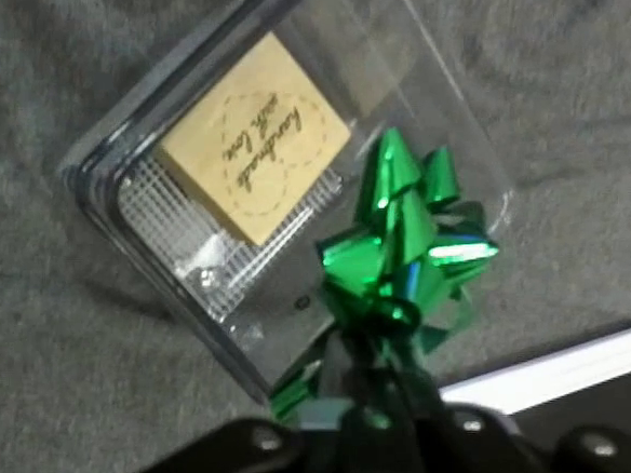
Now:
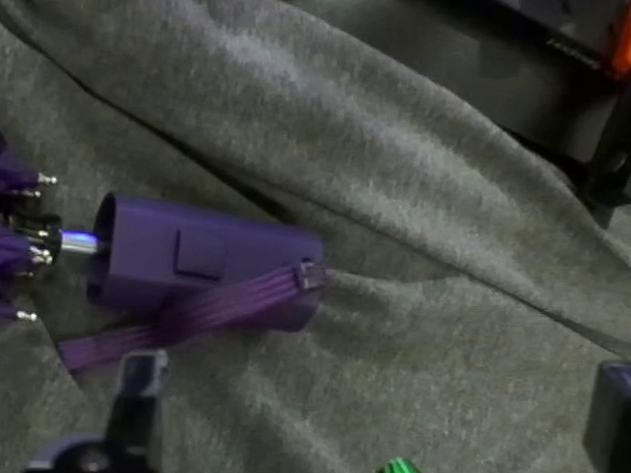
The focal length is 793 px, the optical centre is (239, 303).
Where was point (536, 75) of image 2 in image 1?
out of view
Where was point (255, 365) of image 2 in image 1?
out of view
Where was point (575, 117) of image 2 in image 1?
out of view
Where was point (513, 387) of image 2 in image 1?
out of view
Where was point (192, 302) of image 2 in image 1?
out of view
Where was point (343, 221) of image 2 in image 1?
out of view
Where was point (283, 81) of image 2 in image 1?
out of view
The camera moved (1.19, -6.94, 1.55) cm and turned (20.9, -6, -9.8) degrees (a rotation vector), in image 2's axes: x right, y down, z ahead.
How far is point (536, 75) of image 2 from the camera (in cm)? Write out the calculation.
In image 1: out of view, so can't triangulate
Depth ≈ 33.7 cm
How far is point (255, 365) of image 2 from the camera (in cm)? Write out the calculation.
In image 1: out of view, so can't triangulate
Depth ≈ 28.9 cm
